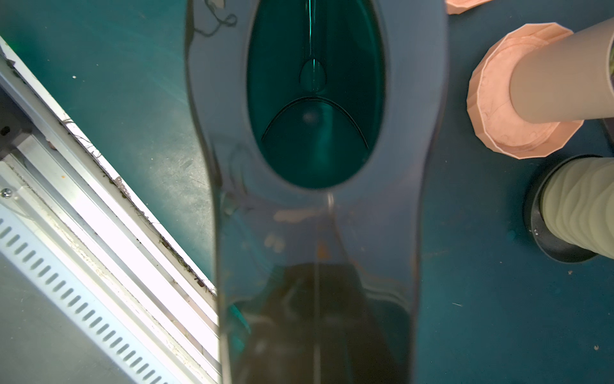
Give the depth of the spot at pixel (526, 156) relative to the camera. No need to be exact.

Somewhere near 26 cm.

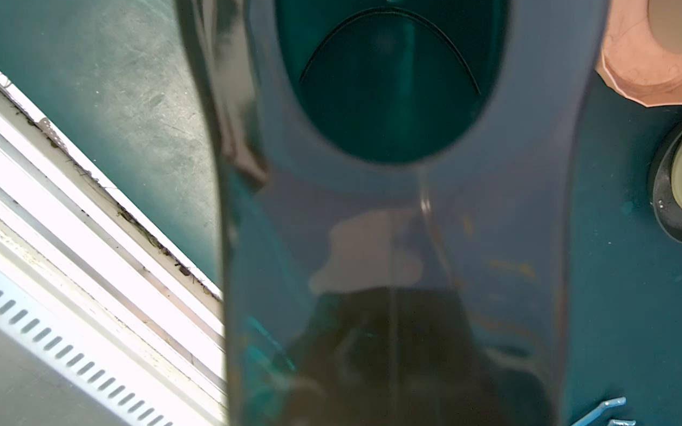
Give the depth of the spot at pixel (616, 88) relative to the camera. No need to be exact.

Somewhere near 27 cm.

